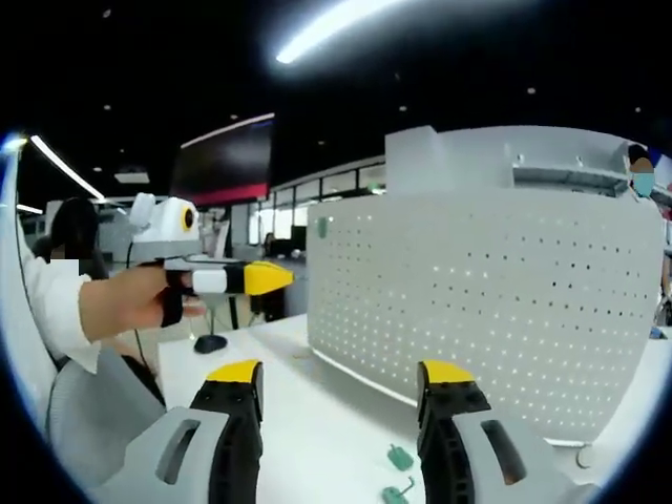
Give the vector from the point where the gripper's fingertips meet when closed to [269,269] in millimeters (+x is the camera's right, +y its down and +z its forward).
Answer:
(-76, -46, 69)

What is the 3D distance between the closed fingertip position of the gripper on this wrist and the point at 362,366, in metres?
0.34

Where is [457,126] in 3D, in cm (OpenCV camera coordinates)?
(148.6, -169.0, 216.8)

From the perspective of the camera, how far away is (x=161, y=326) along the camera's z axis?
18.2 centimetres

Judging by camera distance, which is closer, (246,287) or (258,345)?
(246,287)

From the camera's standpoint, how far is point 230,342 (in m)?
0.54

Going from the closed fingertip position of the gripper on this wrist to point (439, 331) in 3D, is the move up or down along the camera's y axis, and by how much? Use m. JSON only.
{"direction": "down", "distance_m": 0.053}

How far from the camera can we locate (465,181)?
2.27 m

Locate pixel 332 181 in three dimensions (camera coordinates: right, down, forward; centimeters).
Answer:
(-16.5, -168.8, 458.3)

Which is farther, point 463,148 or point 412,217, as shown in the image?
point 463,148

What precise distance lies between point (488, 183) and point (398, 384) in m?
2.62

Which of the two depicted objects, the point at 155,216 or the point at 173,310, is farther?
the point at 173,310

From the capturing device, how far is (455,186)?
2.38m

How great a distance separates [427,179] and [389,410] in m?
2.75

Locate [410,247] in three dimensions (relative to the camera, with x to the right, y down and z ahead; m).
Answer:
(0.109, -0.019, 0.334)

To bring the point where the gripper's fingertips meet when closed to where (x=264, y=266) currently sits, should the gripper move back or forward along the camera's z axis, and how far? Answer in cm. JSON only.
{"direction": "forward", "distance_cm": 7.0}

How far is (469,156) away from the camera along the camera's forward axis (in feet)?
7.15

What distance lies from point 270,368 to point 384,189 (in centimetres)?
372.1

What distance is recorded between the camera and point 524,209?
0.666 feet

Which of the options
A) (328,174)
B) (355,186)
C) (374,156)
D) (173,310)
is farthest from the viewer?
(328,174)

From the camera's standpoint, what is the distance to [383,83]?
1.81m

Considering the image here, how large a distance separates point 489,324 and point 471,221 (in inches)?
5.67

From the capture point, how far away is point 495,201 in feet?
0.76

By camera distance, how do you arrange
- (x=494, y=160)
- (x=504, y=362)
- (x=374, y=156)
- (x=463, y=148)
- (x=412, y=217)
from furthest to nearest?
(x=374, y=156), (x=463, y=148), (x=494, y=160), (x=412, y=217), (x=504, y=362)

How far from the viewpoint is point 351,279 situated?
16.94 inches

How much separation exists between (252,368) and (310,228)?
17.30 inches

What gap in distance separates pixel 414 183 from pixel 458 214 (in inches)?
105.16
